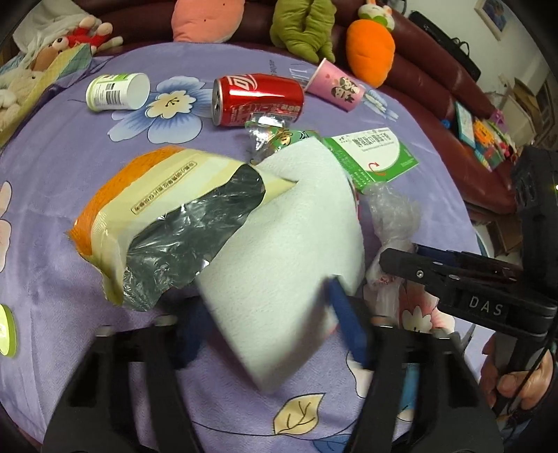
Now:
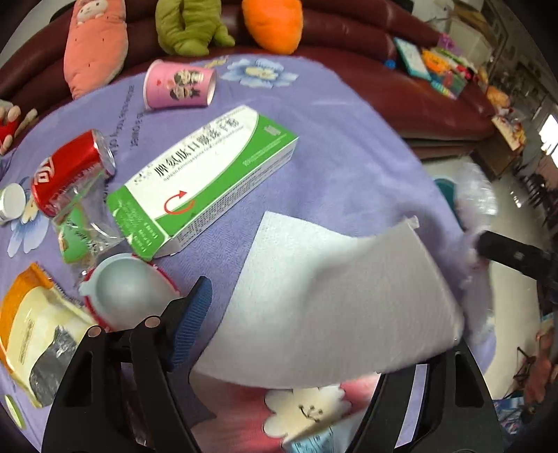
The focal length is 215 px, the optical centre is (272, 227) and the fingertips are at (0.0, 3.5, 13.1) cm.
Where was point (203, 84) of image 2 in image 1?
[358, 96]
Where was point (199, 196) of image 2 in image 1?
[386, 171]
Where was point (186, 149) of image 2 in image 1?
[368, 138]
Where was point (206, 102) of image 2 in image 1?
[351, 109]
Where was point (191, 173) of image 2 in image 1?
[376, 155]
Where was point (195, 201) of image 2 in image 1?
[385, 172]
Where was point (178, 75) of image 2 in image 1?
[342, 79]
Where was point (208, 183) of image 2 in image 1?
[388, 166]
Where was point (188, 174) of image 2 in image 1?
[375, 154]
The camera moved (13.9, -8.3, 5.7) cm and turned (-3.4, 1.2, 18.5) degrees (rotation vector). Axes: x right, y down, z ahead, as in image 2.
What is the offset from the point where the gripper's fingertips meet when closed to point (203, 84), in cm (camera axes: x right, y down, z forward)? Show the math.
Same point in image 1: (358, 96)
Lens distortion: too large to triangulate
Estimated depth ~ 21.0 cm
Right of the camera ~ -8.4 cm
Down from the camera ~ -17.4 cm
Offset = (right, down, depth) - fingertips = (-8.4, -17.4, 21.0) - (0.0, 3.5, 13.1) = (-8.4, -20.9, 7.9) cm
Between the fingers? no
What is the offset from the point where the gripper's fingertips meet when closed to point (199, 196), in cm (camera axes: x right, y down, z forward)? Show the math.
Same point in image 1: (386, 171)
Lens distortion: too large to triangulate
Estimated depth ~ 13.9 cm
Right of the camera ~ -5.0 cm
Down from the camera ~ -2.1 cm
Offset = (right, down, depth) - fingertips = (-5.0, -2.1, 13.9) - (0.0, 3.5, 13.1) = (-5.0, -5.6, 0.8) cm
Between the fingers? no
